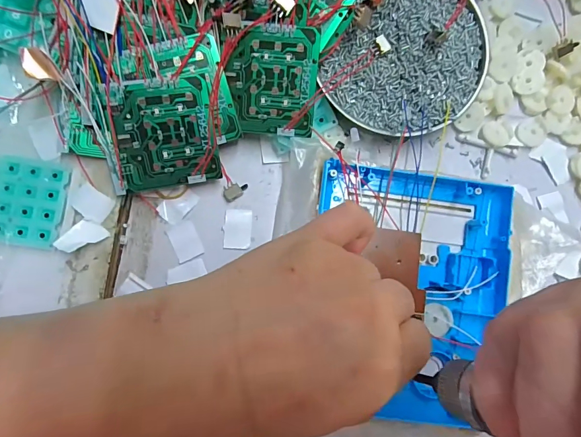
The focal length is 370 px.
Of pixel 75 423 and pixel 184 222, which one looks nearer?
pixel 75 423

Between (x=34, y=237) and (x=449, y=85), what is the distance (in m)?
0.314

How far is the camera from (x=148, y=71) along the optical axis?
242 mm

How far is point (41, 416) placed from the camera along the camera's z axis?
126mm

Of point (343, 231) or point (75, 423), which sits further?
point (343, 231)

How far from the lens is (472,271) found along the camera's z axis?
260 millimetres

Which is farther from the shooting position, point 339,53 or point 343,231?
point 339,53

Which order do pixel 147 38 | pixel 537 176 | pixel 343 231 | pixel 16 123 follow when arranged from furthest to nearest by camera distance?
pixel 537 176 > pixel 16 123 > pixel 147 38 > pixel 343 231

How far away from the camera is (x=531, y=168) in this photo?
1.003ft

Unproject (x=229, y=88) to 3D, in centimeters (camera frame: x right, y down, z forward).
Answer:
(-4.3, -9.1, 25.9)

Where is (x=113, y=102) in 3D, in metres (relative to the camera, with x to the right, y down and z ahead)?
(-0.115, -0.075, 0.240)

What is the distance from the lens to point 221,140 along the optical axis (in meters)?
0.267

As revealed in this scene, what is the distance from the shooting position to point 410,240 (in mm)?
253

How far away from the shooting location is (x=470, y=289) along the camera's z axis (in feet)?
0.829

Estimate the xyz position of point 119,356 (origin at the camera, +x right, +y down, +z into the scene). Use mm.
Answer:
(-60, 48, 131)

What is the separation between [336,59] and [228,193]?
129 mm

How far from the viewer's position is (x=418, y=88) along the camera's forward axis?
276 mm

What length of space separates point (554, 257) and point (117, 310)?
0.985 ft

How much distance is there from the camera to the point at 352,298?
0.480 feet

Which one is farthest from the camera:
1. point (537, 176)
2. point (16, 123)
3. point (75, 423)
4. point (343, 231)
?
point (537, 176)

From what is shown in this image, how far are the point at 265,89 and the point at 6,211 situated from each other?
197 millimetres

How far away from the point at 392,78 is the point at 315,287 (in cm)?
20.1

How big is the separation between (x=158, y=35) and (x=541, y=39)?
0.297 m
